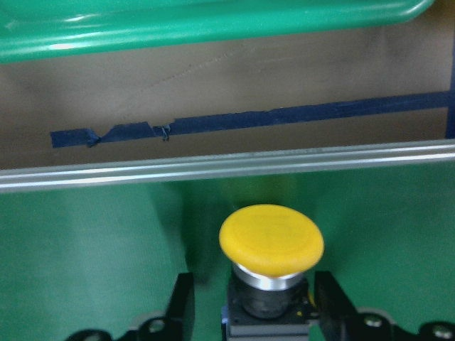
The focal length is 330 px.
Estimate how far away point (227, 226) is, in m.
0.134
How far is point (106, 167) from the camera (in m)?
0.150
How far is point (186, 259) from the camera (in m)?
0.154
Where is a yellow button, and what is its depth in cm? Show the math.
Pixel: (271, 239)
Opposite edges: (220, 240), (323, 240)
Size in the image = 323 - 220 = 103 px
Physical size ≈ 4.1 cm
Distance = focal length · physical size / size in the image = 330 · 4.1 / 103 = 13.1 cm
